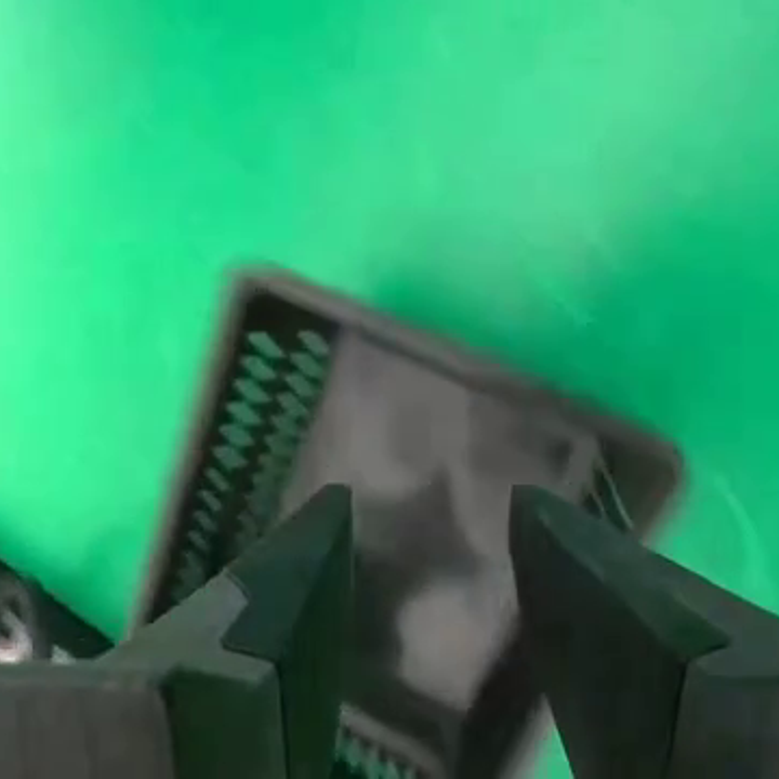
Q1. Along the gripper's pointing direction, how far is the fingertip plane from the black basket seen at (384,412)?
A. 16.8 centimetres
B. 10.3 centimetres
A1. B. 10.3 centimetres

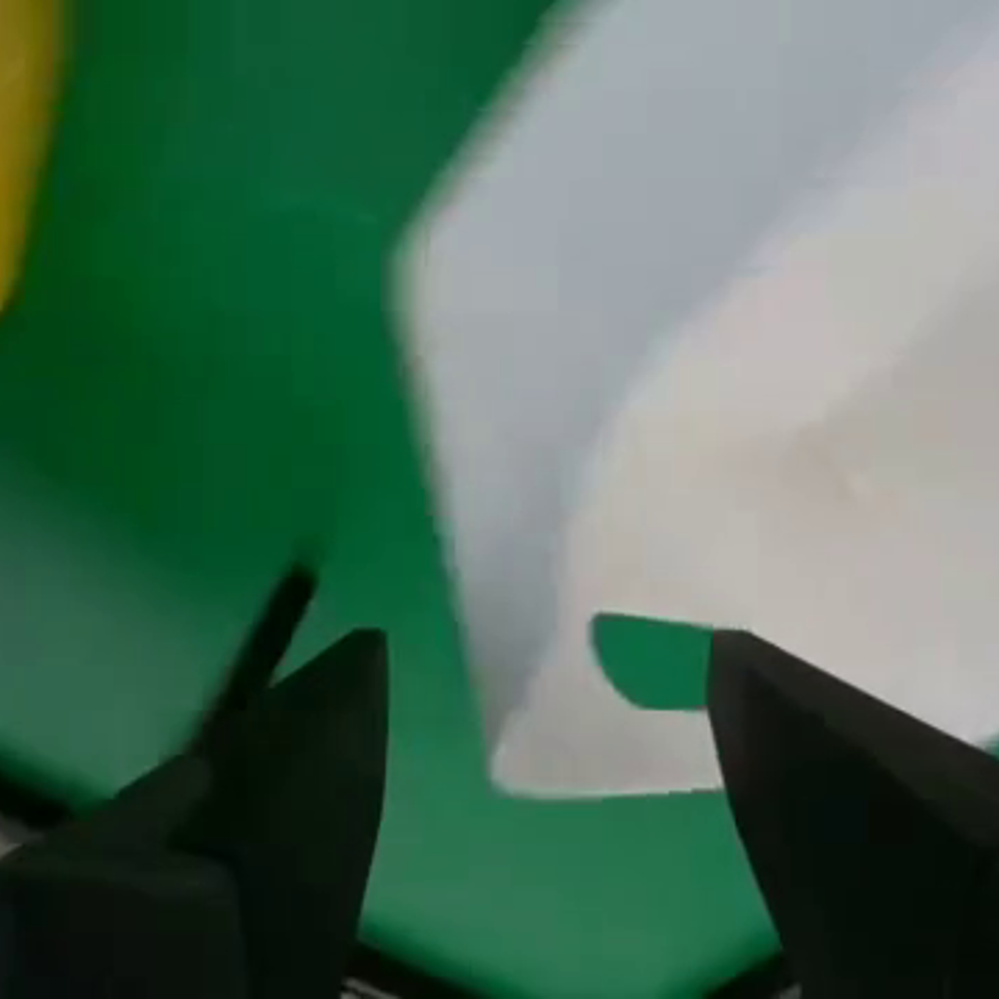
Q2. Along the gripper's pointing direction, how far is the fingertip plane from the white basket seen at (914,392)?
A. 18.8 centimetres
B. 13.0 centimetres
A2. B. 13.0 centimetres

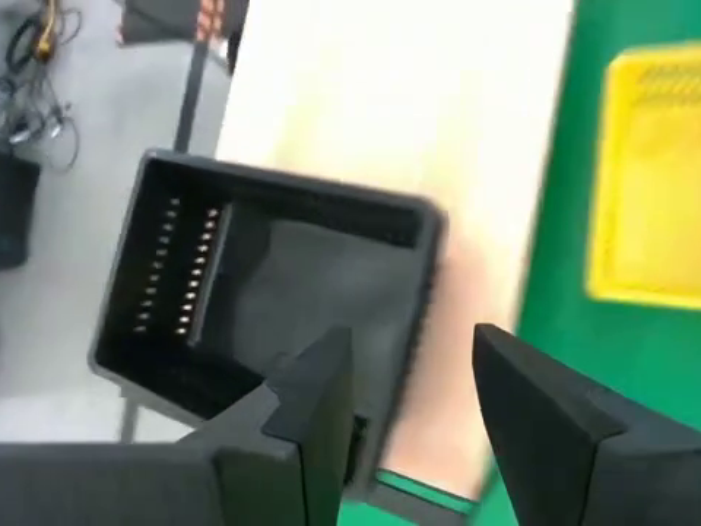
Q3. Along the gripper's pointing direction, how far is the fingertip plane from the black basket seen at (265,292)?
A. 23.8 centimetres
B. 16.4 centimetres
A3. B. 16.4 centimetres

